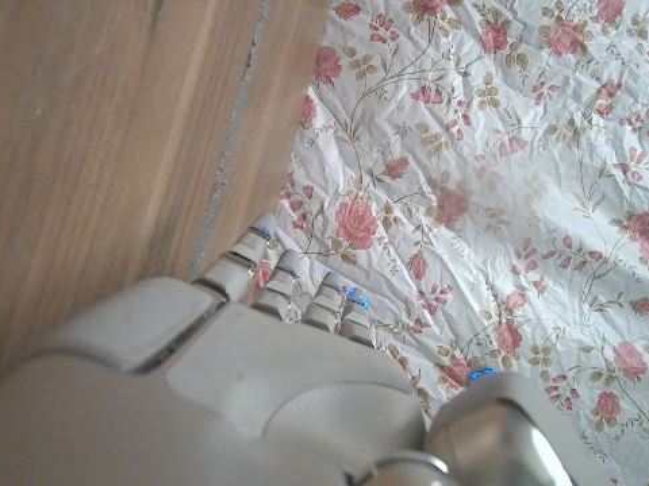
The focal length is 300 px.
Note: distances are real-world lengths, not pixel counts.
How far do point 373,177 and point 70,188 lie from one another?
465 millimetres

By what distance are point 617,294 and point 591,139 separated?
0.264 metres

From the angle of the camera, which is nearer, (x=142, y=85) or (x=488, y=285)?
(x=142, y=85)

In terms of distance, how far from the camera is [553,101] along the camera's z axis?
52.6 cm

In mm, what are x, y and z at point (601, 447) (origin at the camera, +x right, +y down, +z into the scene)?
(500, 342, 511)

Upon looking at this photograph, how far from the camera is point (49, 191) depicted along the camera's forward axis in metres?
0.123

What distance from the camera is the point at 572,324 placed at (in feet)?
1.710

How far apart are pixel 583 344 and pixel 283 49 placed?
65.5 centimetres

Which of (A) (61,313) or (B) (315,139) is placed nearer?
(A) (61,313)

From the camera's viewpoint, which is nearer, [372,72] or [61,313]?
[61,313]

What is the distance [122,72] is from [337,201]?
412 mm

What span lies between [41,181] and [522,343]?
63.3 cm

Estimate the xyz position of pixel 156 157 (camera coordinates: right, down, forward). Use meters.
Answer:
(-0.096, -0.045, 0.181)

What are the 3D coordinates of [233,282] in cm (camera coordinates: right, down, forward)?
(-3.5, 1.4, 11.8)

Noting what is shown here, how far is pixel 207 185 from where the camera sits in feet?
0.827

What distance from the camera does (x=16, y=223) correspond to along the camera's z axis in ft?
0.374

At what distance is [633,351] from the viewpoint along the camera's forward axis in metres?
0.517

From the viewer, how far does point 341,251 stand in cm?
53.2

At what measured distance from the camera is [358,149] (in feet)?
1.792

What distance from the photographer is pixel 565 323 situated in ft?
1.710

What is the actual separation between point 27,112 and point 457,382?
0.597 meters
